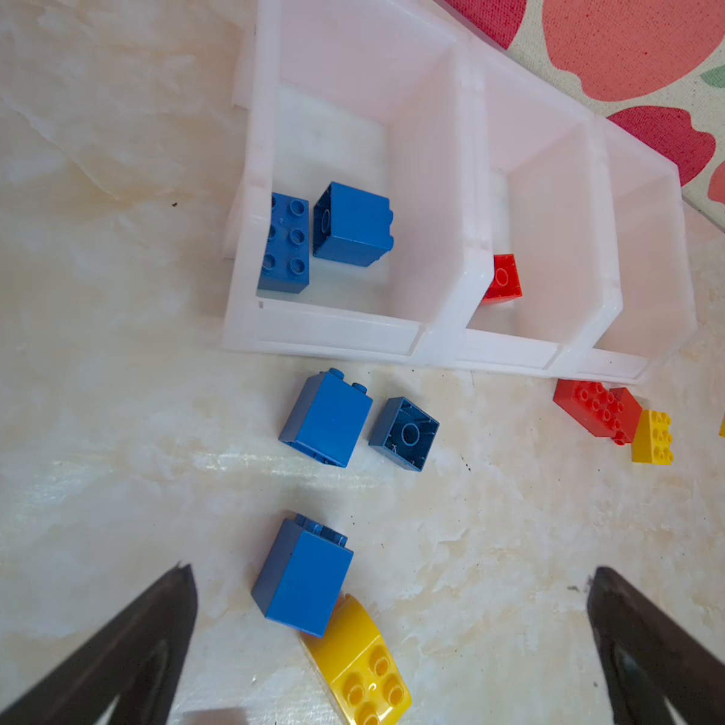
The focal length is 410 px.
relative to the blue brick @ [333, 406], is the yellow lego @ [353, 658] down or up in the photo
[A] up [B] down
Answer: [B] down
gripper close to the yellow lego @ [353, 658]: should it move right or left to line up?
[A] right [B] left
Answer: [B] left
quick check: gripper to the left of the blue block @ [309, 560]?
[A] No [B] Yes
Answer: [A] No
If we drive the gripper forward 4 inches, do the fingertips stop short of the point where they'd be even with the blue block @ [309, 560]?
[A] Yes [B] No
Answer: [B] No
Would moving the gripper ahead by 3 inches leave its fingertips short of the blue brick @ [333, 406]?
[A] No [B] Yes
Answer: [B] Yes
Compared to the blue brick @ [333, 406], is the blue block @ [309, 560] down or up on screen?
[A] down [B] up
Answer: [A] down
